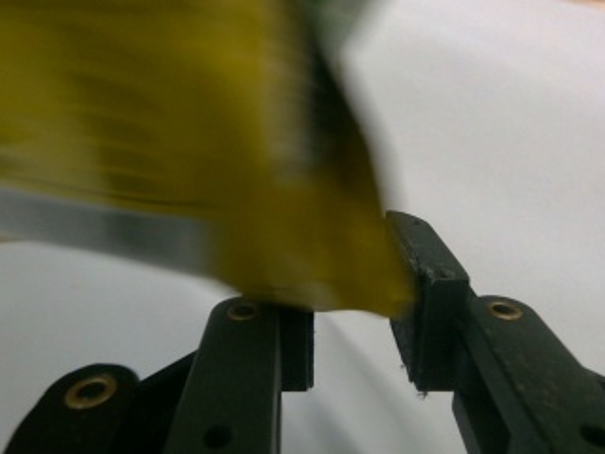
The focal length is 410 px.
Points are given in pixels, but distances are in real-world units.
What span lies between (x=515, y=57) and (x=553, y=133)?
0.265ft

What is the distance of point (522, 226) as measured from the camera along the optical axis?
0.152 m

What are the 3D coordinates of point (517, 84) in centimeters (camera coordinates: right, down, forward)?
(11.9, -7.9, 22.3)

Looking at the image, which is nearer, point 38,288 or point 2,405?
point 2,405

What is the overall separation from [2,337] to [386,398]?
12.7cm

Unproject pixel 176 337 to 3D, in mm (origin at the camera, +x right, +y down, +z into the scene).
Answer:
(-40, 36, 133)

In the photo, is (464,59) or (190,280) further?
(464,59)

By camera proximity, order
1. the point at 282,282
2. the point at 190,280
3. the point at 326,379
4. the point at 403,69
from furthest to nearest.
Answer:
the point at 403,69
the point at 190,280
the point at 326,379
the point at 282,282

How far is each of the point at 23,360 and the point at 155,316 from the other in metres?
0.042

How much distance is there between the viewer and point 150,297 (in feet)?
0.476

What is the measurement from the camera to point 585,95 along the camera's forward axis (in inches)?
8.22

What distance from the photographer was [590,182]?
6.45 inches

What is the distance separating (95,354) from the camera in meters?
0.132

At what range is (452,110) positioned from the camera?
0.691 ft

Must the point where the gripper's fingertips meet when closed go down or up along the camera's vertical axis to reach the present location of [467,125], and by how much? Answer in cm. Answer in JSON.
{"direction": "up", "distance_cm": 5.9}

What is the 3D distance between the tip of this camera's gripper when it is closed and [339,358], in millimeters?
33

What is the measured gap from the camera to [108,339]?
135mm

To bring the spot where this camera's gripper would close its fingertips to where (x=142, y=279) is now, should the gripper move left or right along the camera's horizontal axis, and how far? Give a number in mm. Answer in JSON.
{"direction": "left", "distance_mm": 71}

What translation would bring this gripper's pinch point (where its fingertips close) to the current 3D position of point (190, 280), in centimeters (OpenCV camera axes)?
(-5.3, 1.1, 3.7)

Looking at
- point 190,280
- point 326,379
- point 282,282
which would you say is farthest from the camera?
point 190,280

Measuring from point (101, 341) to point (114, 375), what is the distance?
85 millimetres

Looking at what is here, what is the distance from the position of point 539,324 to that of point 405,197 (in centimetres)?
10.6

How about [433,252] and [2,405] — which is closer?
[433,252]

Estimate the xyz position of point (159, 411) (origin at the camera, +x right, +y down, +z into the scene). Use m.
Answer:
(-0.022, 0.028, 0.063)

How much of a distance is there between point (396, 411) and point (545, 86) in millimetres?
199

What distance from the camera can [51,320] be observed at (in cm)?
14.3

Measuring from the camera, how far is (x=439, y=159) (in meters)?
0.184
